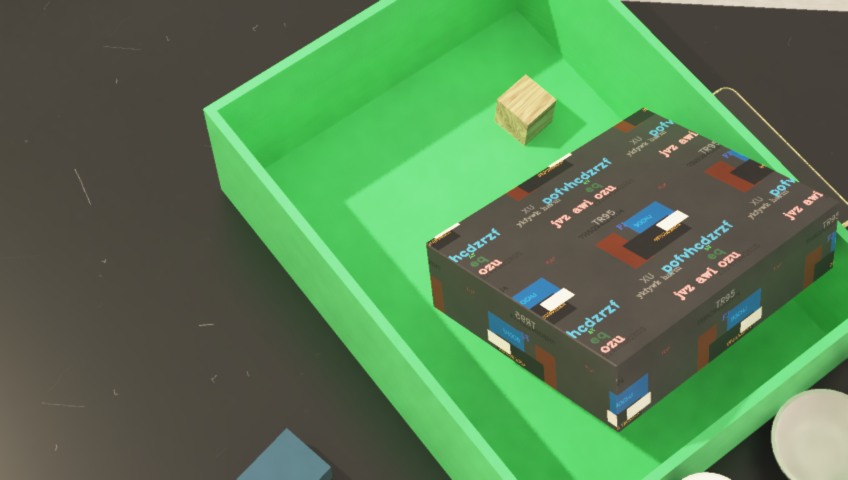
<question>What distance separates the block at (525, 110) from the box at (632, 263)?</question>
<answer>23.3 cm</answer>
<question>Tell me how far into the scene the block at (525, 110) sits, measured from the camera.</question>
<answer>111.8 cm</answer>
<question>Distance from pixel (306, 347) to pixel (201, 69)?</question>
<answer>26.2 cm</answer>
